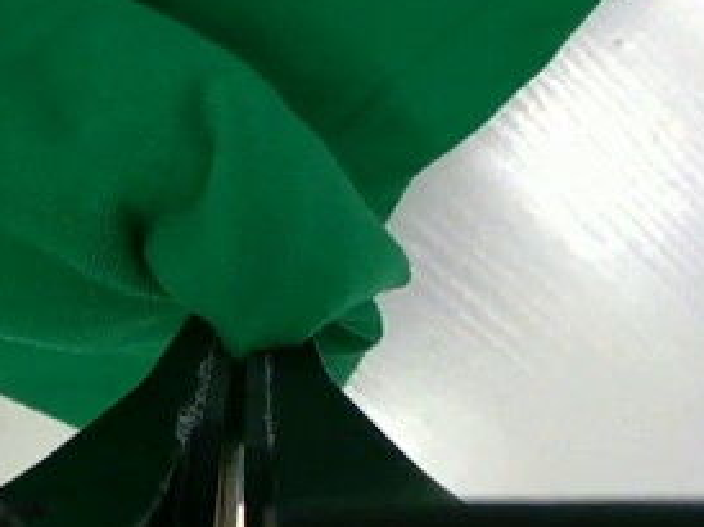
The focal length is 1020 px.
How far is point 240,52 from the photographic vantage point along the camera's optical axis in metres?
0.224

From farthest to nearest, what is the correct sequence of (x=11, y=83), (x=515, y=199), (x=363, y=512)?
(x=515, y=199) → (x=11, y=83) → (x=363, y=512)

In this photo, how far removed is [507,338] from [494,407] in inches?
0.75

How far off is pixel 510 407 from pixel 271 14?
4.60 inches

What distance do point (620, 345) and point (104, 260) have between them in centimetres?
16.1

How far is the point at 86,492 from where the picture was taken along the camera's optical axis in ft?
0.259

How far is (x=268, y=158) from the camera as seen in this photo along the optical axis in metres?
0.121

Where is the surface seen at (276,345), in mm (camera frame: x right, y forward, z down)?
(-9, 121, 10)

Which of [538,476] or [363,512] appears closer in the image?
[363,512]

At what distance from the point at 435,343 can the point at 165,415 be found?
0.167m

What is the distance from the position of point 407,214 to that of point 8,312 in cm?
12.4

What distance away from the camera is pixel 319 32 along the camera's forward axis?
0.727 ft

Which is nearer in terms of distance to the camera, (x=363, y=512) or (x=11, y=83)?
(x=363, y=512)

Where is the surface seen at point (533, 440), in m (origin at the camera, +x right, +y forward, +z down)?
(0.046, 0.268, 0.045)

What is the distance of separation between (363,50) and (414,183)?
0.040m

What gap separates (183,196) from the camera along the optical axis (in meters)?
0.127

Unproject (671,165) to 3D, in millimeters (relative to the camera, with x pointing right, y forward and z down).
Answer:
(76, 246, -24)

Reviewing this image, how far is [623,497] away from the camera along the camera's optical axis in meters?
0.272

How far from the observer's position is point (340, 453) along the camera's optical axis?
89 mm

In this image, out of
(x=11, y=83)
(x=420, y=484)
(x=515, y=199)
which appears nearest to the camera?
(x=420, y=484)

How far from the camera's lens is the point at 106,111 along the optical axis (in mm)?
126

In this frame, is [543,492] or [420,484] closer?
[420,484]

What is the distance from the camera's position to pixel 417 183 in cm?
24.8
